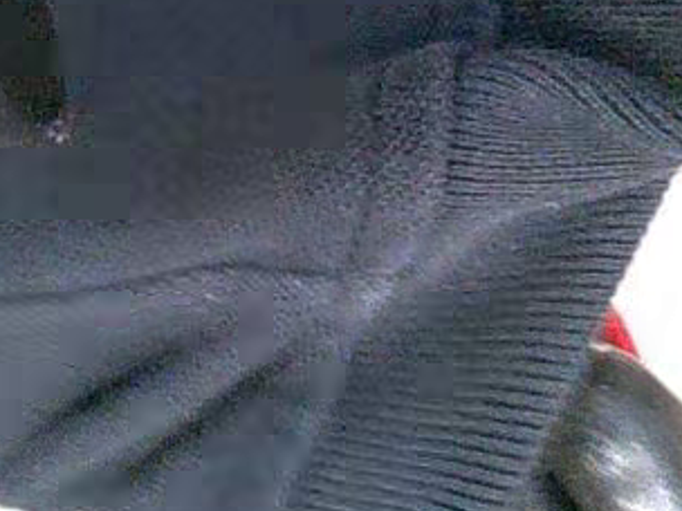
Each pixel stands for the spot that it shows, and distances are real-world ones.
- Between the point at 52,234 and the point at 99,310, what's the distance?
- 0.5 in
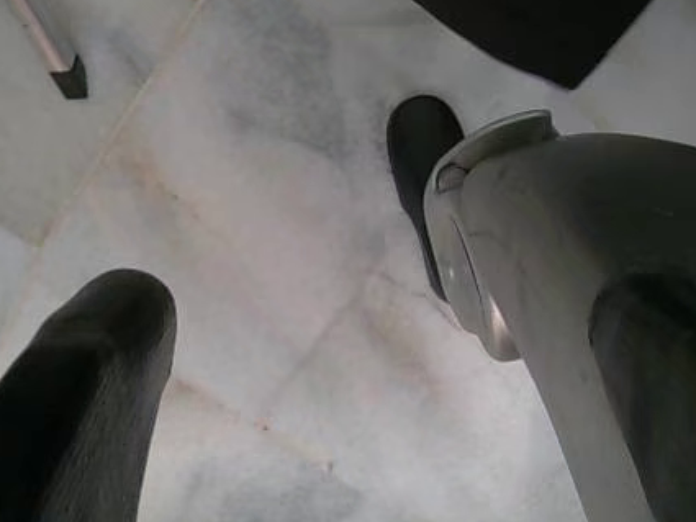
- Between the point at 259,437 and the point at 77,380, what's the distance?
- 23.1 in
